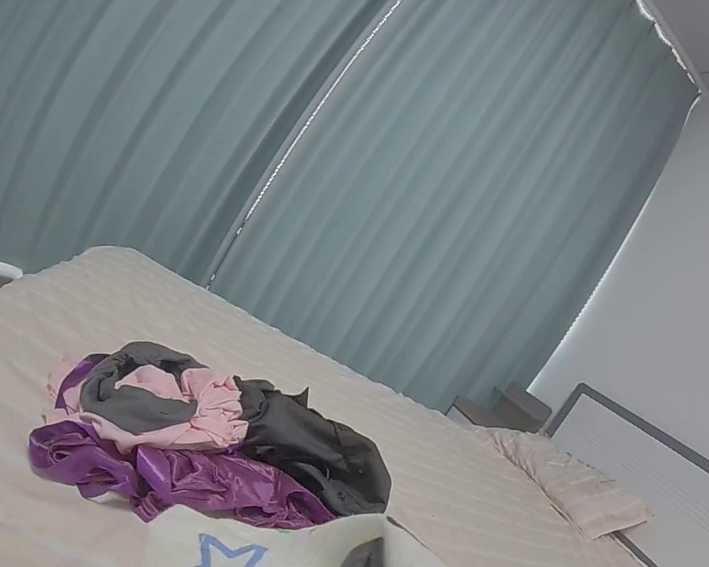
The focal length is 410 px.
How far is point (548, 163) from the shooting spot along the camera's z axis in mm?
1842

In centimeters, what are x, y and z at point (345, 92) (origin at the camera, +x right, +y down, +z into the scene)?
(-4.1, -75.9, 157.2)

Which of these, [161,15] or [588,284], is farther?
[588,284]

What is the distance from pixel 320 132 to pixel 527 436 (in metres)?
1.532

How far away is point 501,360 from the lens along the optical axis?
2.013m

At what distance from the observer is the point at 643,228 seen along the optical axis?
1.968 metres

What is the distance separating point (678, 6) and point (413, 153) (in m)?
1.805

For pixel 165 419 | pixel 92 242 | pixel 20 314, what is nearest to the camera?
pixel 165 419

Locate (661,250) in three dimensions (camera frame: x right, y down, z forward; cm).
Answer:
(157.2, -21.1, 178.6)

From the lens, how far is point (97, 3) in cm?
128.4

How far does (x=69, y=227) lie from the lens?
1439 mm

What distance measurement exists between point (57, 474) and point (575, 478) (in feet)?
5.303

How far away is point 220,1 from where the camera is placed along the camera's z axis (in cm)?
139.5

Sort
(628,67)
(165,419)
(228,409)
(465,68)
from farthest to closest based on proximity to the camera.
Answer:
1. (628,67)
2. (465,68)
3. (228,409)
4. (165,419)

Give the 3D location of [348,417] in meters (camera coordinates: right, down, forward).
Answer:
(-0.016, 0.333, 0.985)

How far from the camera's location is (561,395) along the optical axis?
6.167 ft

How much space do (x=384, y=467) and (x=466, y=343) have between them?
4.879ft

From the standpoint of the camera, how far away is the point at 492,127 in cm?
174.0

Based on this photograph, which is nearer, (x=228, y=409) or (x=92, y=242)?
(x=228, y=409)

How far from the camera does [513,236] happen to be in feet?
6.164

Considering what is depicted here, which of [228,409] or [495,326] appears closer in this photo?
[228,409]

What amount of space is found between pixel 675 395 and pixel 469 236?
1136 millimetres

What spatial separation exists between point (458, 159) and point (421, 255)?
451 mm
